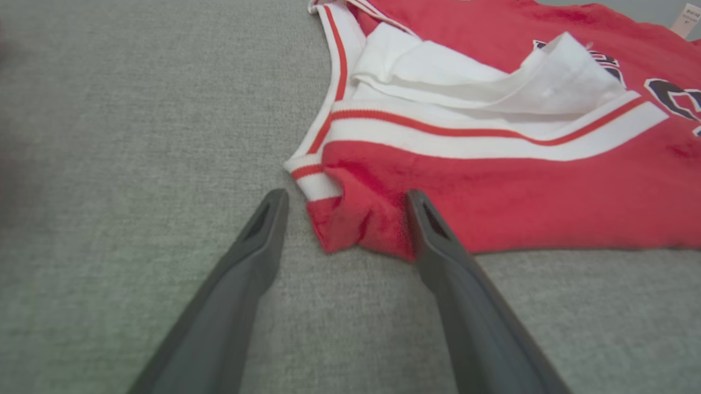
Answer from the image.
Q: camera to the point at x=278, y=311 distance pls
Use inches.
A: Looks like 3.4 inches.
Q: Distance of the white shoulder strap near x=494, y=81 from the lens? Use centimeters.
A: Maybe 13.0 centimeters.
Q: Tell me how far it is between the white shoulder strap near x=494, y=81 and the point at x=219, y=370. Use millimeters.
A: Somewhere around 142 millimeters.
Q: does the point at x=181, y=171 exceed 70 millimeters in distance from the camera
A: yes
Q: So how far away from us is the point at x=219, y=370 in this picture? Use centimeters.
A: Looks like 5.9 centimeters.
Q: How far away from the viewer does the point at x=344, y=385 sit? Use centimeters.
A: That's 7.8 centimeters.
